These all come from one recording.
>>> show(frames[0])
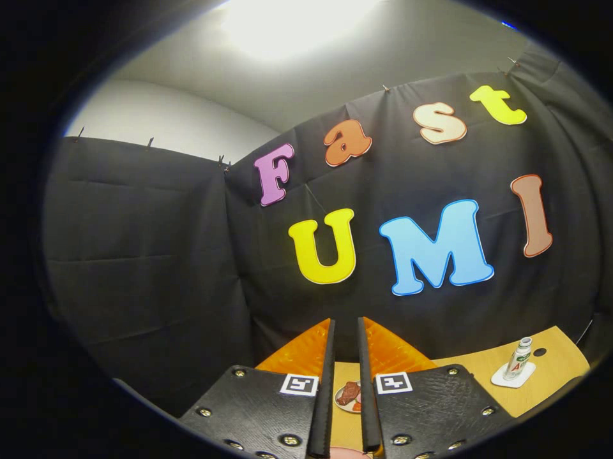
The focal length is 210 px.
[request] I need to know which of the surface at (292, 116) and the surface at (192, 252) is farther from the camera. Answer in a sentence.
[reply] The farther one is the surface at (292, 116).
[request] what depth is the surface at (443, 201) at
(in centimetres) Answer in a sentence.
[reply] Its depth is about 54.8 cm.
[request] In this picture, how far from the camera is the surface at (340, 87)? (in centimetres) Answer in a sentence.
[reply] The surface at (340, 87) sits about 164.4 cm away.
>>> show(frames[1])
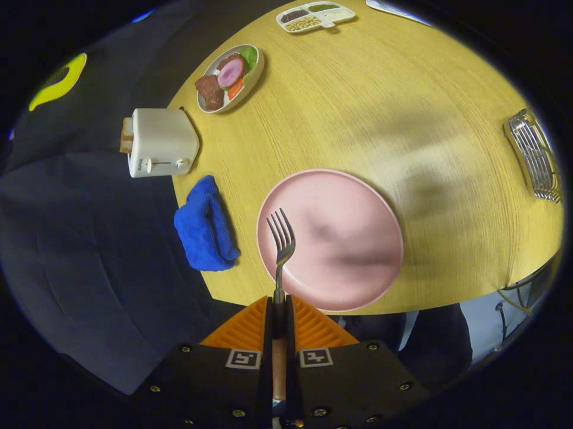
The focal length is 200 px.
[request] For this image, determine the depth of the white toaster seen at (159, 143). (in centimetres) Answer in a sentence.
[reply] The white toaster seen at (159, 143) sits about 31.2 cm away.
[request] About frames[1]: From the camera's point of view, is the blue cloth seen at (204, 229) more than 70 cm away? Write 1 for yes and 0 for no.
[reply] 0
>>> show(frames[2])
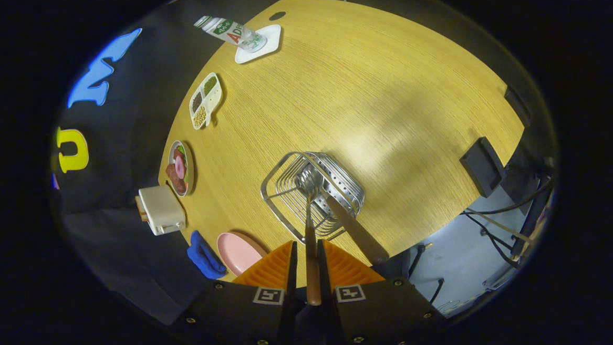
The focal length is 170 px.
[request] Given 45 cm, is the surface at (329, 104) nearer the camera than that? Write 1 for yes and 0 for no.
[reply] 1
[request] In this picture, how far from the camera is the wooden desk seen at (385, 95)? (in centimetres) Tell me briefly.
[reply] 21.1 cm, roughly.
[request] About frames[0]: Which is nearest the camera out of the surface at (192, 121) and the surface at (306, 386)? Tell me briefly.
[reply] Should be the surface at (306, 386).
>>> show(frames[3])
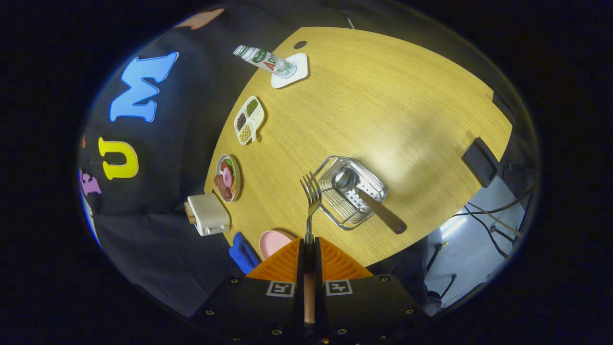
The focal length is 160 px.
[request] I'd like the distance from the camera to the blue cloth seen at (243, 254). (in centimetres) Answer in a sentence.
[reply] The camera is 48.5 cm from the blue cloth seen at (243, 254).
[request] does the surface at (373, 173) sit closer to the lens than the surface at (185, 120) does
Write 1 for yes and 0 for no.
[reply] 1
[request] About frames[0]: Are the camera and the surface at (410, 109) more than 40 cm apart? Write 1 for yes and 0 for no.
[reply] 1
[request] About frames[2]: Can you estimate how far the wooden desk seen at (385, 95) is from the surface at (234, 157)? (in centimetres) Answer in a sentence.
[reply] I'd say 32.8 cm.
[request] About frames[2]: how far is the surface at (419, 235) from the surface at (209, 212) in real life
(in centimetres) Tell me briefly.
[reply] Close to 51.2 cm.
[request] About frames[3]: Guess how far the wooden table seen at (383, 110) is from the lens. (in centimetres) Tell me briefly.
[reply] 24.7 cm, roughly.
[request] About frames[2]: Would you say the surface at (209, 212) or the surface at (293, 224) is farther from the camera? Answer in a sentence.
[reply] The surface at (209, 212) lies farther out.
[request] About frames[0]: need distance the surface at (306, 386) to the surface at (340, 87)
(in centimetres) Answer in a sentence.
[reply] They're about 236.3 cm apart.
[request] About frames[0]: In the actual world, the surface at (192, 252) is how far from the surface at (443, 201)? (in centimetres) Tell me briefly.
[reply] About 113.1 cm apart.
